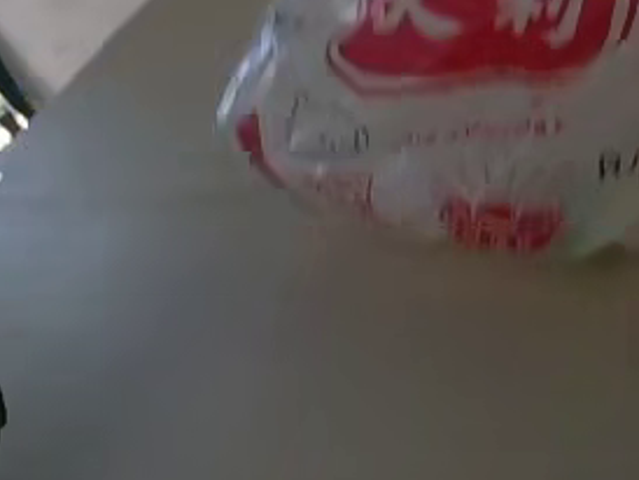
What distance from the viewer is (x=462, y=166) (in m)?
0.277

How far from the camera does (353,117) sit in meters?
0.295

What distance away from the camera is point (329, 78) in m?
0.299

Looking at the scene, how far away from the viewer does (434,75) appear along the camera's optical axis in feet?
0.893

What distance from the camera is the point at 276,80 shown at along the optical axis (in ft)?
1.041

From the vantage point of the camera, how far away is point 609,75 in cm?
24.3

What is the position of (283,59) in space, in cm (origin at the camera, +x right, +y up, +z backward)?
(-1.3, 6.0, -31.5)

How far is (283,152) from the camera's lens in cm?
31.8

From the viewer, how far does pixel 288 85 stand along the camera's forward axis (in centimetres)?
31.3

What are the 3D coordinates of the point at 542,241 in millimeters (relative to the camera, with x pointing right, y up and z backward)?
(65, -1, -277)

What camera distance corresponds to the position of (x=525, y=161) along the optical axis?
0.263 metres
